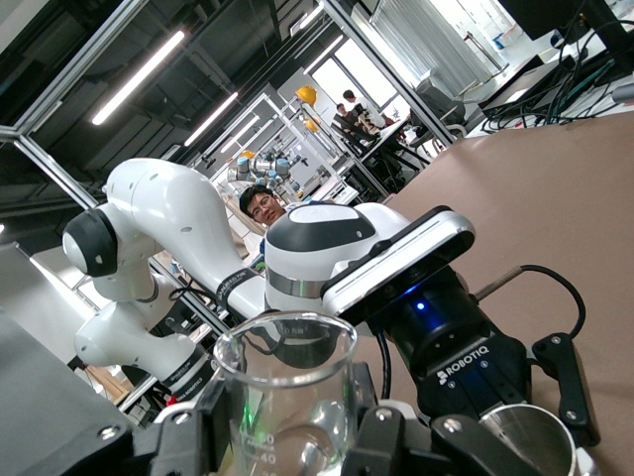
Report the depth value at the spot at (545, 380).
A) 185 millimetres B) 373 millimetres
B) 373 millimetres

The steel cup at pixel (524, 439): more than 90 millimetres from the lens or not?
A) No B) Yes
B) Yes

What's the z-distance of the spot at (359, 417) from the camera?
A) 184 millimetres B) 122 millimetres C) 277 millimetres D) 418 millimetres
B) 122 millimetres

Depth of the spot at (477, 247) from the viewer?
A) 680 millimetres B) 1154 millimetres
A) 680 millimetres

